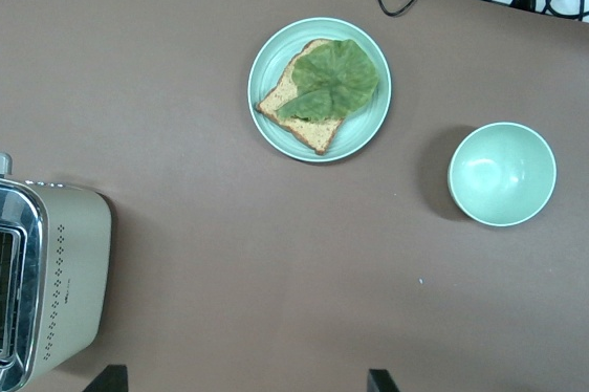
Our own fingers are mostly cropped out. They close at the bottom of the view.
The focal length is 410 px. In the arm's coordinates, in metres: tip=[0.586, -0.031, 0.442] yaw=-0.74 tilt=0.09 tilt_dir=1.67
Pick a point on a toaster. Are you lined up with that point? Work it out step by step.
Toaster: at (19, 285)
Spot straight below the gripper: (288, 271)
Error right in the image ≈ -0.299 m
Error up in the image ≈ 0.004 m
Image right, in the arm's axes = (cos(yaw), sin(yaw)) = (cos(-0.74), sin(-0.74)) = (0.738, -0.674)
Image up, in the arm's axes = (-sin(yaw), cos(yaw)) = (0.674, 0.738)
Move = error right × image right + error up × image up = -0.299 × (0.738, -0.674) + 0.004 × (0.674, 0.738) = (-0.218, 0.204) m
Goal = tip + move = (0.586, -0.031) + (-0.218, 0.204) = (0.368, 0.173) m
Length of the move = √((-0.218)² + 0.204²) = 0.299 m
Lined up (within 0.02 m)? 0.299 ≥ 0.02, so no
